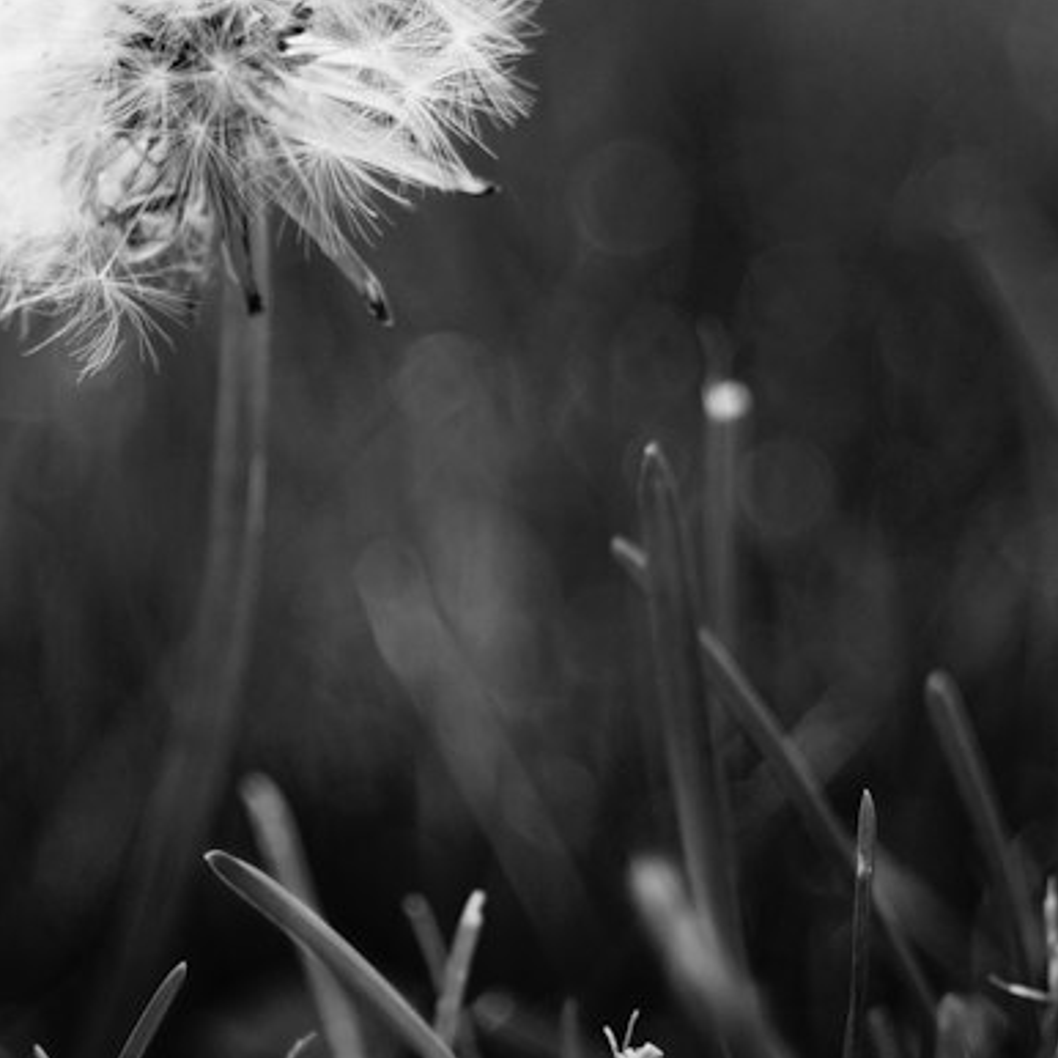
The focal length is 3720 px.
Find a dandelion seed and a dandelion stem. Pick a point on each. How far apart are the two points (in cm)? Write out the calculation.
Dandelion seed: pixel (201, 31), depth ≈ 24.8 cm
Dandelion stem: pixel (204, 648), depth ≈ 26.1 cm
Difference in the image plane ≈ 4.3 cm
Depth difference = 26.1 - 24.8 = 1.3 cm
Straight-line distance = sqrt(difference in the image plane^2 + depth difference^2) = sqrt(4.3^2 + 1.3^2) = 4.5 cm
